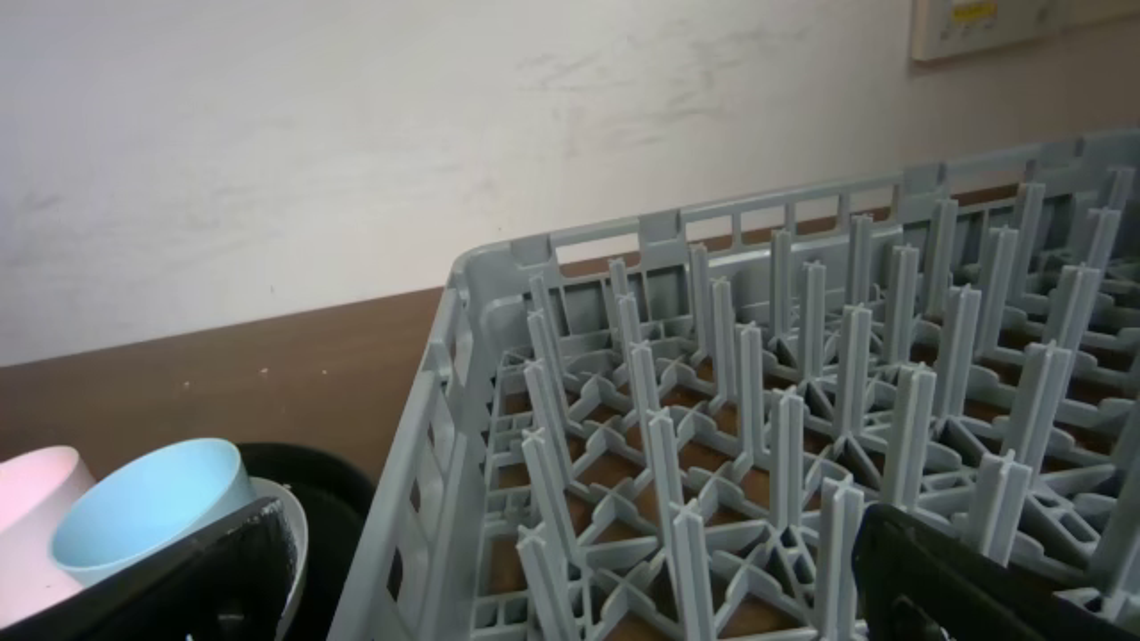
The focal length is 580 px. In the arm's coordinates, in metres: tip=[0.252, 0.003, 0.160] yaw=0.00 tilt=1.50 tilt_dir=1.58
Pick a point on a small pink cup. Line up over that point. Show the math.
Small pink cup: at (45, 478)
Spot straight below the gripper: below the image
Error right in the image ≈ -0.294 m
Error up in the image ≈ 0.154 m
Image right, in the arm's axes = (cos(yaw), sin(yaw)) = (cos(0.00), sin(0.00)) = (1.000, 0.000)
Image up, in the arm's axes = (-sin(yaw), cos(yaw)) = (0.000, 1.000)
Move = error right × image right + error up × image up = -0.294 × (1.000, 0.000) + 0.154 × (0.000, 1.000) = (-0.294, 0.154) m
New position = tip + move = (0.252, 0.003) + (-0.294, 0.154) = (-0.042, 0.157) m
Distance to move = √((-0.294)² + 0.154²) = 0.332 m
Lined up already (within 0.02 m)? 0.332 ≥ 0.02, so no
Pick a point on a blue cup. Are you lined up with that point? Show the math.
Blue cup: at (180, 486)
Spot straight below the gripper: below the image
Error right in the image ≈ -0.214 m
Error up in the image ≈ 0.143 m
Image right, in the arm's axes = (cos(yaw), sin(yaw)) = (cos(0.00), sin(0.00)) = (1.000, 0.000)
Image up, in the arm's axes = (-sin(yaw), cos(yaw)) = (0.000, 1.000)
Move = error right × image right + error up × image up = -0.214 × (1.000, 0.000) + 0.143 × (0.000, 1.000) = (-0.214, 0.143) m
New position = tip + move = (0.252, 0.003) + (-0.214, 0.143) = (0.038, 0.146) m
Distance to move = √((-0.214)² + 0.143²) = 0.257 m
Lined up (within 0.02 m)? 0.257 ≥ 0.02, so no
